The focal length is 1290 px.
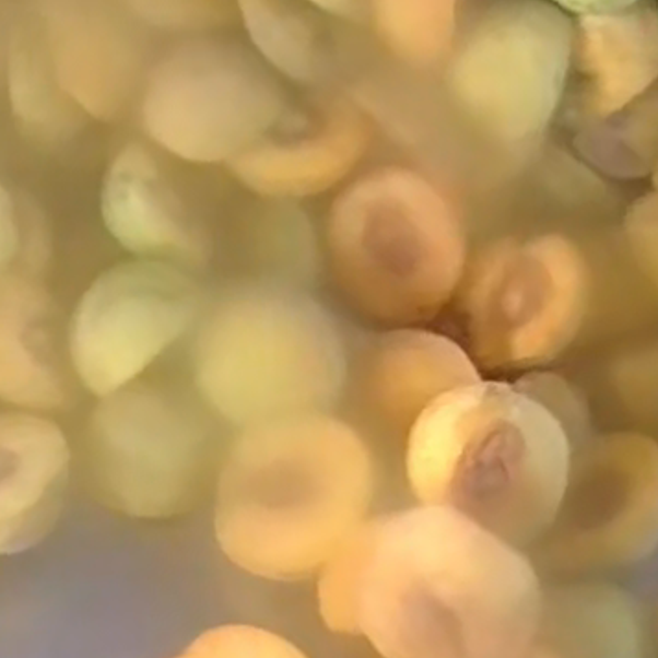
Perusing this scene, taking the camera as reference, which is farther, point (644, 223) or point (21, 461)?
point (644, 223)

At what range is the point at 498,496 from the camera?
1.498ft

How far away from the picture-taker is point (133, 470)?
504 mm

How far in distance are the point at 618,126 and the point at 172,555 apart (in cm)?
25.3

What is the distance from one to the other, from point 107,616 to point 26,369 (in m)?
0.103

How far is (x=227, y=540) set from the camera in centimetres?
48.6

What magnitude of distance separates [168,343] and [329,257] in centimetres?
8.6

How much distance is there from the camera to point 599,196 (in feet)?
1.780

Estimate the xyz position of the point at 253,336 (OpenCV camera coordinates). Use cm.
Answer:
(-3.0, 0.3, 51.9)

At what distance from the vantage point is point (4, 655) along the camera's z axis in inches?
19.85

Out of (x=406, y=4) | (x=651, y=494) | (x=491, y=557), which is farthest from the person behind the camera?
(x=406, y=4)

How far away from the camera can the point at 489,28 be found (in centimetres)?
50.4

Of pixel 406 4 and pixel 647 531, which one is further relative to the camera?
pixel 406 4

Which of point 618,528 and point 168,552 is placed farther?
point 168,552

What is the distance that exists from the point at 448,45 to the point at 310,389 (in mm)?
145

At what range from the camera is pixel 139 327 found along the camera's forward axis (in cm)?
50.5

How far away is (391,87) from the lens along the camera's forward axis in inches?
20.97

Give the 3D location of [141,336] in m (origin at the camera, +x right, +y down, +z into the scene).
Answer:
(-0.073, 0.003, 0.505)

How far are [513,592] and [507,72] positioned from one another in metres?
0.203

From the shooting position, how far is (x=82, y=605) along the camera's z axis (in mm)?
515

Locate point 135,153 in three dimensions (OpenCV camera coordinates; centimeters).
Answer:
(-8.0, -7.2, 54.4)

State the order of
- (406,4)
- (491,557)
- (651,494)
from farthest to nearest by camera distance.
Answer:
(406,4) > (651,494) > (491,557)

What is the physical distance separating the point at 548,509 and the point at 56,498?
18.3 centimetres
